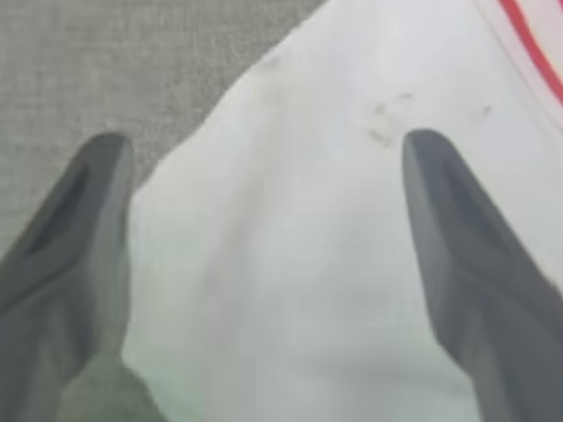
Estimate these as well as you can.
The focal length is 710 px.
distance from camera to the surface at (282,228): 0.145 meters
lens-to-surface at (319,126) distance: 0.153 meters
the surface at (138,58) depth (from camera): 0.156 meters
